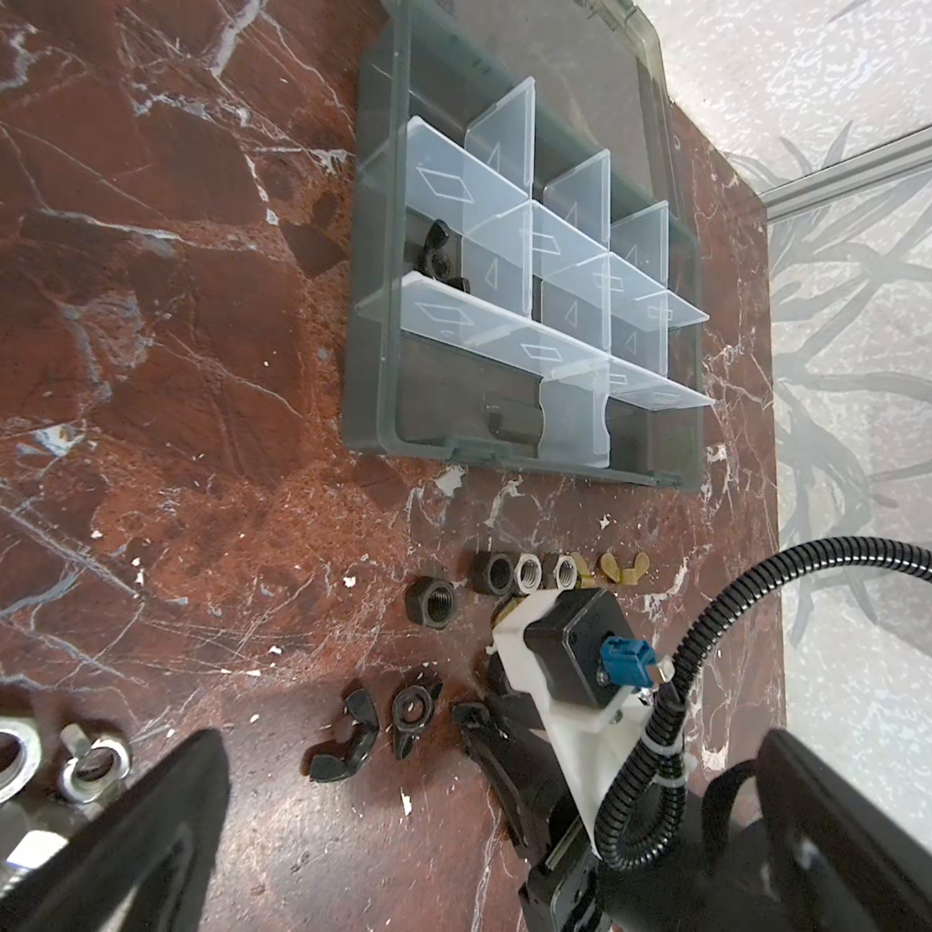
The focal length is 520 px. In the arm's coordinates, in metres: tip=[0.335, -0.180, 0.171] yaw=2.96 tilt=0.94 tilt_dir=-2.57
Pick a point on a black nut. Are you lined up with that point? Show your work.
Black nut: pixel (430, 593)
Where the gripper would land if lowered straight down: (200, 640)
Error right in the image ≈ 0.109 m
Error up in the image ≈ 0.009 m
Image right, in the arm's axes = (cos(yaw), sin(yaw)) = (cos(2.96), sin(2.96)) = (-0.984, 0.181)
Image up, in the arm's axes = (-sin(yaw), cos(yaw)) = (-0.181, -0.984)
Move = error right × image right + error up × image up = 0.109 × (-0.984, 0.181) + 0.009 × (-0.181, -0.984) = (-0.109, 0.011) m
Goal = tip + move = (0.335, -0.180) + (-0.109, 0.011) = (0.226, -0.169) m
Length of the move = √((-0.109)² + 0.011²) = 0.110 m
Lined up (within 0.02 m)? 0.110 ≥ 0.02, so no
